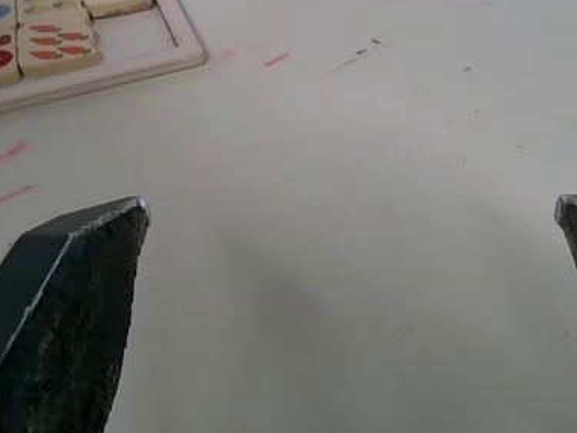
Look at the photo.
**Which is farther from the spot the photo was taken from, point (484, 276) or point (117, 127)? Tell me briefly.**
Of the two, point (484, 276) and point (117, 127), the farther is point (117, 127).

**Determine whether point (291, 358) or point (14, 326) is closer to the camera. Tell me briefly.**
Of point (291, 358) and point (14, 326), the shallower in depth is point (14, 326).

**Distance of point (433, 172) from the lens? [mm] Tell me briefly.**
The camera sees point (433, 172) at a depth of 175 millimetres.

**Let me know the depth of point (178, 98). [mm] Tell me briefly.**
The depth of point (178, 98) is 208 millimetres.

